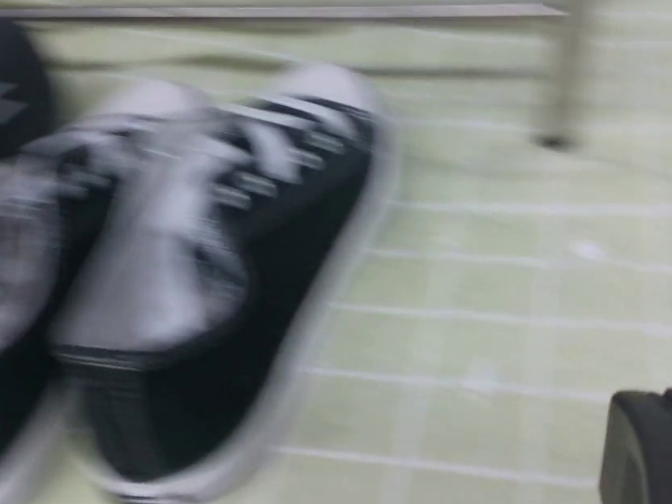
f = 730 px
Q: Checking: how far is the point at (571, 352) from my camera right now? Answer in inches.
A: 12.0 in
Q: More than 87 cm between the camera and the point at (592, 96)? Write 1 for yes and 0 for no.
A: 0
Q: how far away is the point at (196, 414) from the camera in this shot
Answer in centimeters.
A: 24.4 cm
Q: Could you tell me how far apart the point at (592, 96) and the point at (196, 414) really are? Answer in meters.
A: 0.325 m
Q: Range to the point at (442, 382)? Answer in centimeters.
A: 30.0 cm
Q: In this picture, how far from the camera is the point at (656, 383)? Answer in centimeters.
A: 28.8 cm
